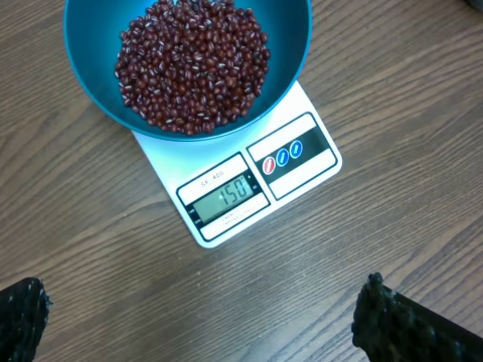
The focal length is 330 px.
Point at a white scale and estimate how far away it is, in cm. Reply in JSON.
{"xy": [235, 175], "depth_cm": 29.2}
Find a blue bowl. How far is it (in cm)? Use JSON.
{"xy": [97, 18], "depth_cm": 24.7}
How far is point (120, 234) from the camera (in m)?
0.307
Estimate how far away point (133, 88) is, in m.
0.264
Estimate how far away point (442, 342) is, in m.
0.064
